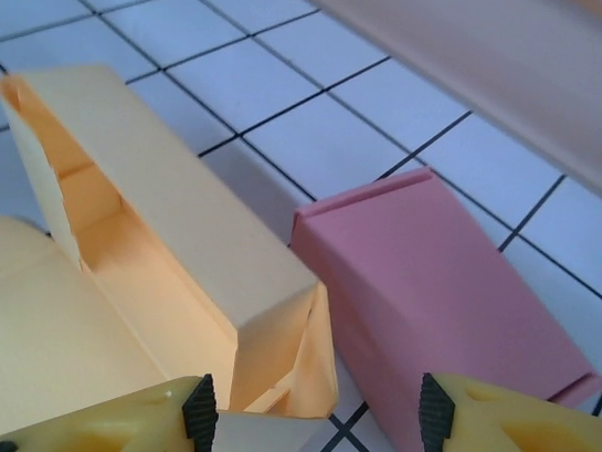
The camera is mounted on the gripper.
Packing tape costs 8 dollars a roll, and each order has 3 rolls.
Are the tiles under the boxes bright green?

No, they're white or pale blue.

What's the range from the camera to the spot at pixel (52, 448)? (in cm) Roughly is fine. Number only.

6

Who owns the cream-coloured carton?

The photo can't show who owns it.

How far from the camera would you say the spot at pixel (597, 145) is? (in cm) Roughly is fine. Number only.

38

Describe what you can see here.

An open cream-coloured box and a closed pink box sit on a surface of white tiles with dark lines between them. Yellow and black gripper fingers reach in at the bottom, and a pale, blurry shape crosses the top right corner.

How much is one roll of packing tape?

8 dollars

Camera-to-spot at pixel (234, 8) range? (in cm) Roughly is fine. Number only.

45

Of the spot at pixel (126, 244) and the pink box at (442, 300), which is a longer way from the camera?

spot at pixel (126, 244)

